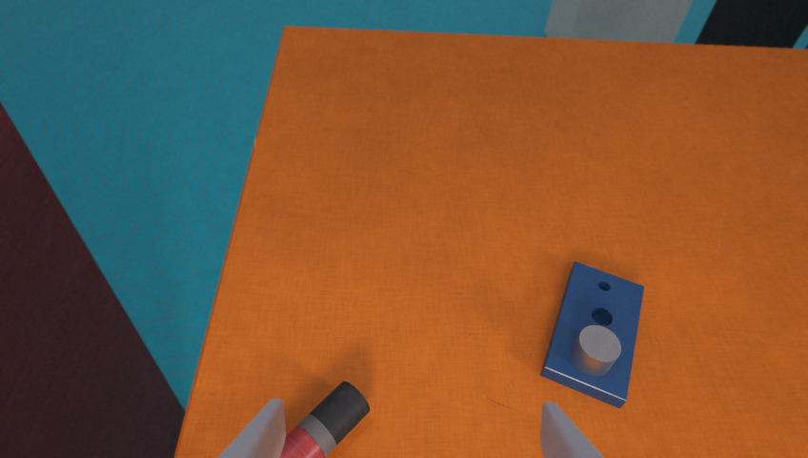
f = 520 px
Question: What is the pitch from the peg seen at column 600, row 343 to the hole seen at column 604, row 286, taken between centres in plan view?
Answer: 49 millimeters

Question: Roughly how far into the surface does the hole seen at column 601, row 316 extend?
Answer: 6 millimeters

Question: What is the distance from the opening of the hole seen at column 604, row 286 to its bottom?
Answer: 5 millimeters

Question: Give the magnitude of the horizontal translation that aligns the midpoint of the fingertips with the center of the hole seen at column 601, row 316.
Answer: 143 millimeters

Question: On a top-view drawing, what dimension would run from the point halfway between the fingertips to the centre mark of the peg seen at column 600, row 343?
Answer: 118 millimeters

